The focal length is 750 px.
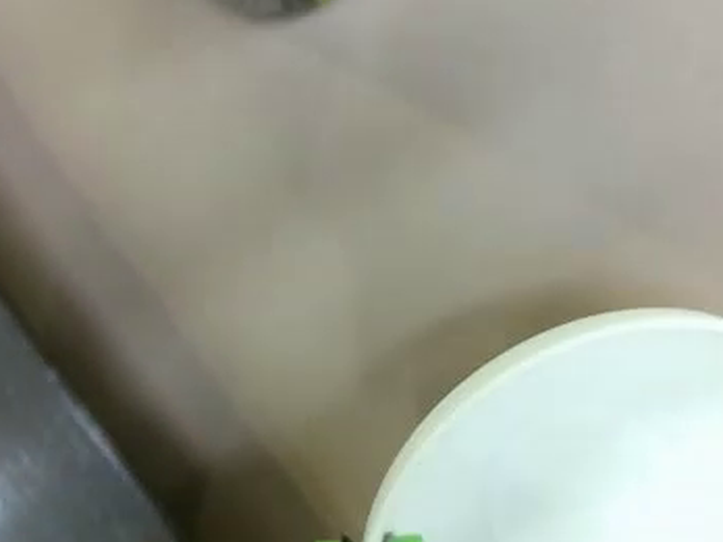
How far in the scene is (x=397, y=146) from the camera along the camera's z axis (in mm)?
174

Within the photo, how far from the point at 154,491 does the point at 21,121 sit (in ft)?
0.340

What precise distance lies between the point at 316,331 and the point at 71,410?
0.069m

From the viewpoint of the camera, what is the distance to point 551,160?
0.173m

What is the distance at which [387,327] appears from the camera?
0.595 feet

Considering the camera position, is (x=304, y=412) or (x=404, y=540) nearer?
(x=404, y=540)

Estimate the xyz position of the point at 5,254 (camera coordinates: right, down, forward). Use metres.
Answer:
(-0.093, -0.005, 0.182)

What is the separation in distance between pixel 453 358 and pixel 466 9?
8.4 centimetres

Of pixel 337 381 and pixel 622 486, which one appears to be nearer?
pixel 622 486

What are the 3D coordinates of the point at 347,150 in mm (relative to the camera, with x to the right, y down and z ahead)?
(-3, -28, 174)

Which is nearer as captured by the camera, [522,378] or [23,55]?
[522,378]

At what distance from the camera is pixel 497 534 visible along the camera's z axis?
5.54 inches

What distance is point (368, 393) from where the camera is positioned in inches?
7.27

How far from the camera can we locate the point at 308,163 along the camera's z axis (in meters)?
0.175

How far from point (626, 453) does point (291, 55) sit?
0.374 ft

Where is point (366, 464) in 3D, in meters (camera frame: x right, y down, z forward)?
(0.001, 0.049, 0.188)

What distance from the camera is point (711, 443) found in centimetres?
13.5

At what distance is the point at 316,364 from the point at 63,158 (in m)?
0.082

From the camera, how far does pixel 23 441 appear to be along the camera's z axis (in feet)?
0.621

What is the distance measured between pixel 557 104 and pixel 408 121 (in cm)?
3.6

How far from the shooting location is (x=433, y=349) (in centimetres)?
18.2
